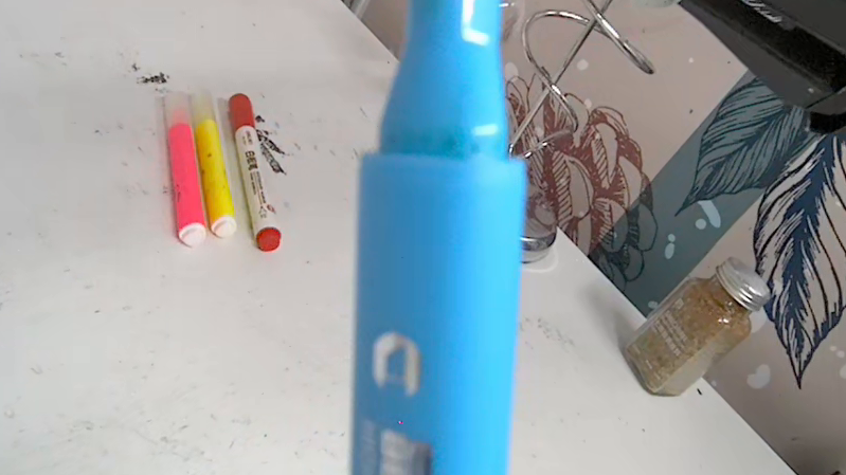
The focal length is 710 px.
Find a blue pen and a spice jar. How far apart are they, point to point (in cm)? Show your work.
Blue pen: pixel (444, 179), depth ≈ 5.5 cm
Spice jar: pixel (698, 325), depth ≈ 56.3 cm
Gap in the image plane ≈ 23.4 cm
Depth gap = 56.3 - 5.5 = 50.8 cm
Straight-line distance = sqrt(gap in the image plane^2 + depth gap^2) = sqrt(23.4^2 + 50.8^2) = 55.9 cm
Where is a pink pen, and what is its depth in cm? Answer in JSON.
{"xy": [190, 209], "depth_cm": 42.6}
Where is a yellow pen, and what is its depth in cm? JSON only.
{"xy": [203, 104], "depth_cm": 51.4}
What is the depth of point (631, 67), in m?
0.713
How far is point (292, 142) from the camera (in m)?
0.560
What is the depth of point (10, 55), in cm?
45.1
